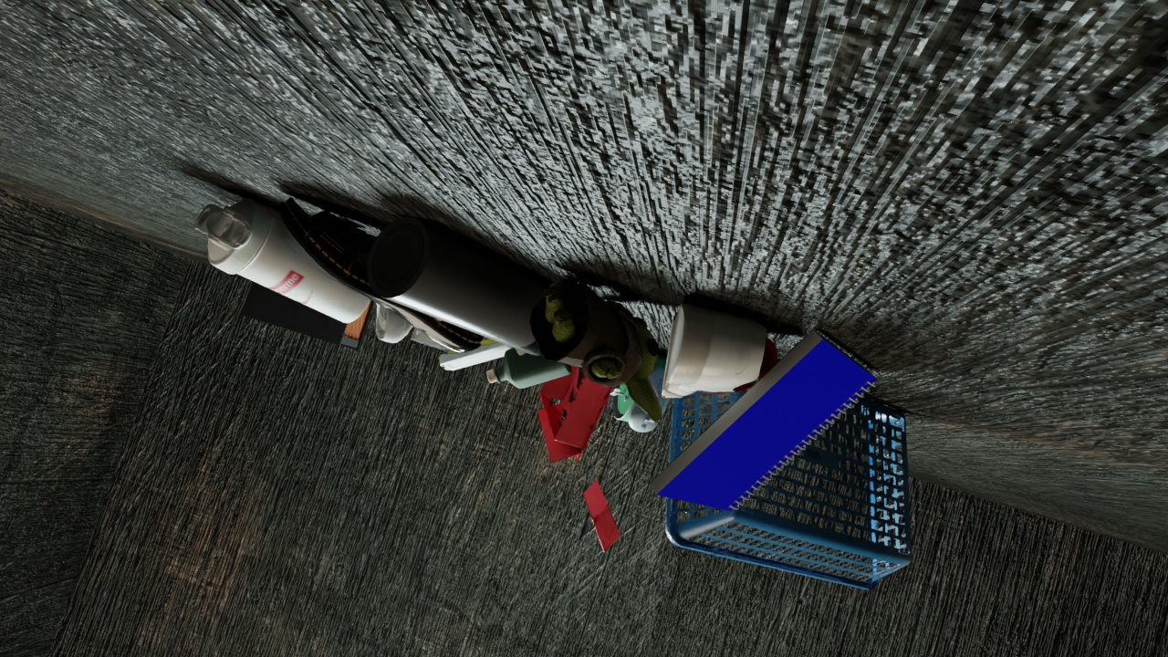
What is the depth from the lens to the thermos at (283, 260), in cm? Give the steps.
Edges: (195, 225), (370, 300)
Real size parallel to the image plane: about 24.2 cm
Size in the image = sqrt((370 - 195)^2 + (300 - 225)^2) = 190 px
Focal length: about 840 px
Distance from the camera = focal length * real size / size in the image = 840 * 24.2 / 190 = 107.0 cm
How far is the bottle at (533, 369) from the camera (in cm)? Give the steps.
Edges: (496, 362), (566, 375)
Real size parallel to the image plane: about 11.5 cm
Size in the image = sqrt((566 - 496)^2 + (375 - 362)^2) = 71 px
Distance from the camera = focal length * real size / size in the image = 840 * 11.5 / 71 = 136.1 cm
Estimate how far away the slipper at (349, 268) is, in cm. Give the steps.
Edges: (284, 200), (468, 350)
Real size parallel to the image plane: about 26.5 cm
Size in the image = sqrt((468 - 284)^2 + (350 - 200)^2) = 237 px
Distance from the camera = focal length * real size / size in the image = 840 * 26.5 / 237 = 93.9 cm
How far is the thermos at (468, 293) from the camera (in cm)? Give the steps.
Edges: (372, 245), (532, 309)
Real size parallel to the image plane: about 18.4 cm
Size in the image = sqrt((532 - 372)^2 + (309 - 245)^2) = 172 px
Distance from the camera = focal length * real size / size in the image = 840 * 18.4 / 172 = 89.9 cm
